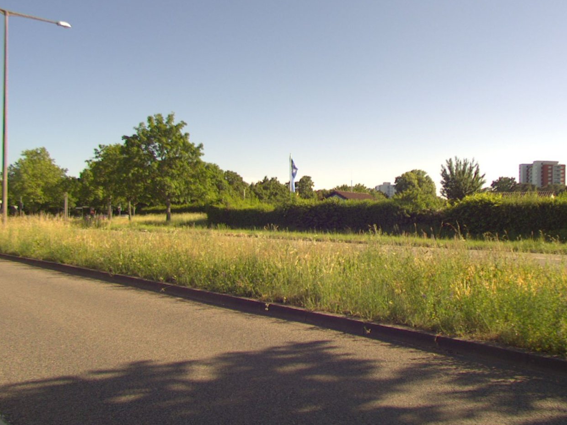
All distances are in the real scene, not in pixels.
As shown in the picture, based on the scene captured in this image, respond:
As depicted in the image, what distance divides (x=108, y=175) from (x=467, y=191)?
148ft

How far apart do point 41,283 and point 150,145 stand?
4232 centimetres

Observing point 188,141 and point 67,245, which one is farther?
point 188,141

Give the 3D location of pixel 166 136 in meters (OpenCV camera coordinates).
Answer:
(-12.67, -8.02, 50.62)

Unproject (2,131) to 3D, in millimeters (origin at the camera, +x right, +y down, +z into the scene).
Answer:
(-14582, -4137, 24975)

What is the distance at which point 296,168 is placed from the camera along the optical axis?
51.5 metres

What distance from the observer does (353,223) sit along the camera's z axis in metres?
33.8

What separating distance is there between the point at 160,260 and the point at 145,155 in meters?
43.1

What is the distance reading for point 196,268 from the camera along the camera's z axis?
31.0 ft

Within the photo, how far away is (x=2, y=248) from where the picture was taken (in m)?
17.3

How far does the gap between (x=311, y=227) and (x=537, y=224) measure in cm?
1719

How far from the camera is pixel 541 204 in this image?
80.9ft

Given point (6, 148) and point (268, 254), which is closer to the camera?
point (268, 254)

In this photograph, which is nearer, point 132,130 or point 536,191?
point 536,191

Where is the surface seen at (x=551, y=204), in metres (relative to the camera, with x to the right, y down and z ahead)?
(14.93, -0.39, 24.31)

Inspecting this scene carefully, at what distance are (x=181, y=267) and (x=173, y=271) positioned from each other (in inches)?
7.1

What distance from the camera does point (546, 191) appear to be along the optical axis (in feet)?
95.0

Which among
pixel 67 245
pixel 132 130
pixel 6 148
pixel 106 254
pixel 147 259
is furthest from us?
pixel 132 130

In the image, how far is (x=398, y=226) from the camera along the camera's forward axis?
30546mm

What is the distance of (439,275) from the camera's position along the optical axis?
6782 mm

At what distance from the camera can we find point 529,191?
26714 millimetres

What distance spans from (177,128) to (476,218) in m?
35.1

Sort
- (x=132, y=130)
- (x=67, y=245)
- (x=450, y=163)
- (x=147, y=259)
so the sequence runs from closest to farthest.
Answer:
(x=147, y=259), (x=67, y=245), (x=450, y=163), (x=132, y=130)
